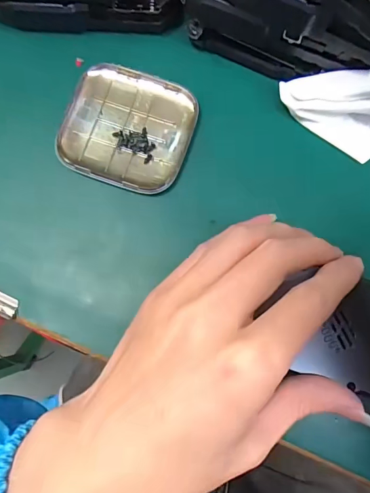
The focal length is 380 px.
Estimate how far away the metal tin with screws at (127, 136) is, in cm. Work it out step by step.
Edge pixels: (67, 109), (187, 152)
Physical size ≈ 7.5 cm
Size in pixels = √((187 − 67)² + (152 − 109)²) = 127 px
Distance = focal length × physical size ÷ size in pixels = 380 × 7.5 ÷ 127 = 22.4 cm
